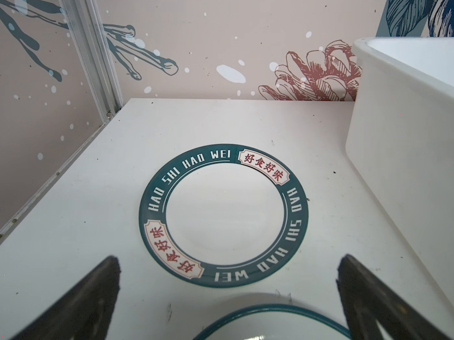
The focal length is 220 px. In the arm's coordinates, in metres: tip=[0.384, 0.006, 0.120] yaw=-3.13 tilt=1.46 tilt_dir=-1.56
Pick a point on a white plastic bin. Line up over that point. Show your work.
White plastic bin: pixel (444, 141)
Spot straight below the gripper: below the picture
Gap right in the picture ≈ 0.156 m
Gap up in the picture ≈ 0.077 m
Picture right, in the arm's axes = (cos(yaw), sin(yaw)) = (cos(-3.13), sin(-3.13)) = (-1.000, -0.012)
Picture up, in the arm's axes = (-sin(yaw), cos(yaw)) = (0.012, -1.000)
Move = gap right × picture right + gap up × picture up = 0.156 × (-1.000, -0.012) + 0.077 × (0.012, -1.000) = (-0.155, -0.079) m
Target = tip + move = (0.384, 0.006) + (-0.155, -0.079) = (0.229, -0.073) m
Length of the move = √((-0.155)² + (-0.079)²) = 0.174 m
Lined up to begin with (within 0.02 m)? 0.174 ≥ 0.02, so no
